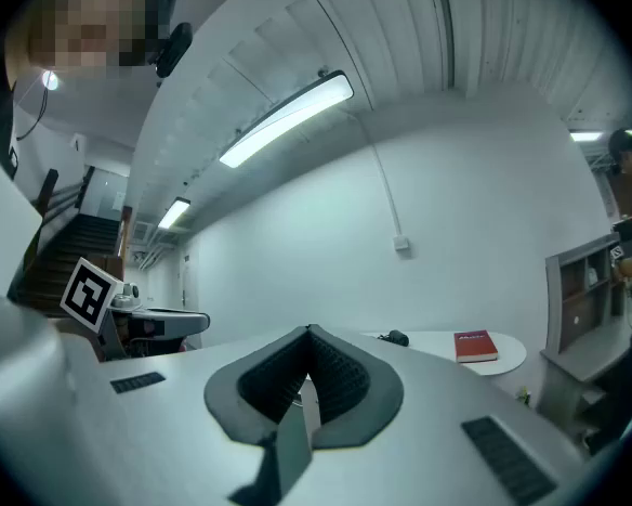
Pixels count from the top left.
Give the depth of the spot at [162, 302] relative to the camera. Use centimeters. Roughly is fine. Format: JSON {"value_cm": 361}
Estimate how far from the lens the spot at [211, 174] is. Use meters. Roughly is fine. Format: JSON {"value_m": 1.70}
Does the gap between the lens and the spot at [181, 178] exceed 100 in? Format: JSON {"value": false}
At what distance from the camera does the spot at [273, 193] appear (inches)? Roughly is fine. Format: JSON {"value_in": 65}
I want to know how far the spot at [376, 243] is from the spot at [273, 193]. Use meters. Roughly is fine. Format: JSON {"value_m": 1.17}
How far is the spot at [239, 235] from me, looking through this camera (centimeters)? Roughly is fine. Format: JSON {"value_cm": 186}
